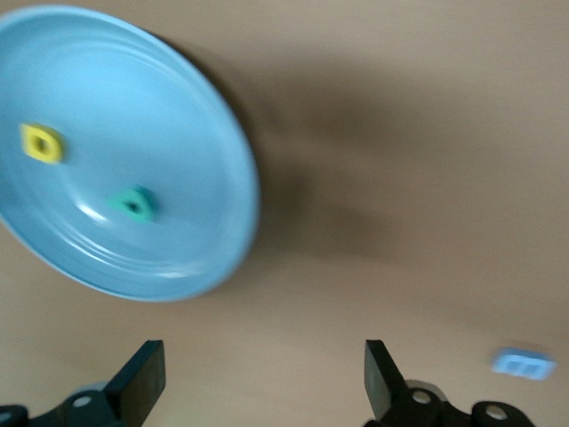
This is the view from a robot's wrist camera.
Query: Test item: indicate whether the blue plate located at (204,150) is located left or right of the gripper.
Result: Left, I think.
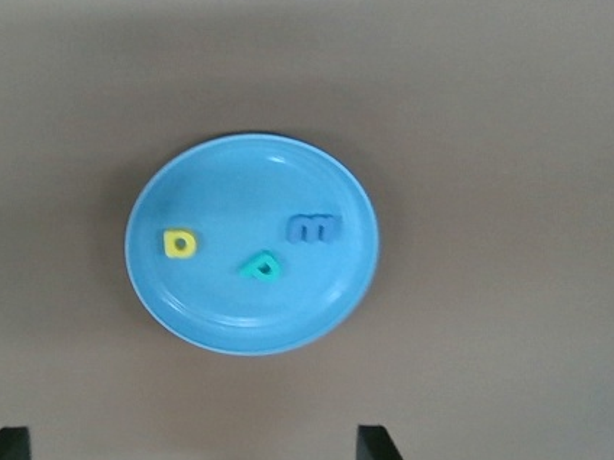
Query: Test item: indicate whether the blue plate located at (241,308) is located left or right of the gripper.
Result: Right, I think.
